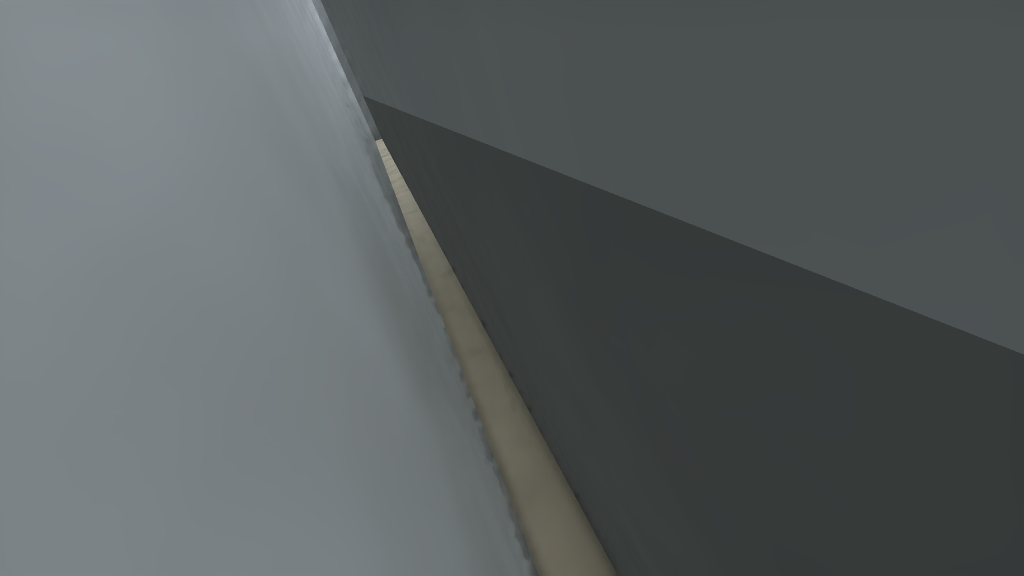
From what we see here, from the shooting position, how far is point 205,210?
7.49 inches

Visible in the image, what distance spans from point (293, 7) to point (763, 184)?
1979 mm

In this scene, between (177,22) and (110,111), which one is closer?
(110,111)

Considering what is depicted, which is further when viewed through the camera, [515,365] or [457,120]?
[515,365]

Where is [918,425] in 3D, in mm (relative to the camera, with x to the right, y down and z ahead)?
(121, 41, 117)

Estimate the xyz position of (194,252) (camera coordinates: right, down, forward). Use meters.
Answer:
(-0.134, -0.015, 0.166)

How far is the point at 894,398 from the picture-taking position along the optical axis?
12.1 cm

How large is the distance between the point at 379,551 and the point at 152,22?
32.3cm

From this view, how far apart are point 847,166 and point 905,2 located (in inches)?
1.45

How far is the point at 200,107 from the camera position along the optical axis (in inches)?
9.37

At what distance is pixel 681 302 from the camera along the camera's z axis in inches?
8.27

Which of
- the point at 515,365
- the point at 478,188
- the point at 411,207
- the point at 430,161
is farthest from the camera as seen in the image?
the point at 411,207

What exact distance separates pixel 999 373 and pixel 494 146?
40.0 cm

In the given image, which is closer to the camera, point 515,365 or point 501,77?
point 501,77

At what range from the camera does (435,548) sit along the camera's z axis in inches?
12.20

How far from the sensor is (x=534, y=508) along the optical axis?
51.17 inches

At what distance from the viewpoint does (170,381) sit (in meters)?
0.123

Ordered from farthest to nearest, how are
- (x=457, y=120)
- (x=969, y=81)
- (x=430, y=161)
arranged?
(x=430, y=161) → (x=457, y=120) → (x=969, y=81)

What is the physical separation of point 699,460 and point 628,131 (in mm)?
224

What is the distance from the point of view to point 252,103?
355mm

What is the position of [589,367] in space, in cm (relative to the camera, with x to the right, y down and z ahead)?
(8.7, 8.9, 44.2)

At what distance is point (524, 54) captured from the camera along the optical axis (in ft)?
0.862

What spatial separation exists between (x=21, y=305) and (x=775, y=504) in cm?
29.8
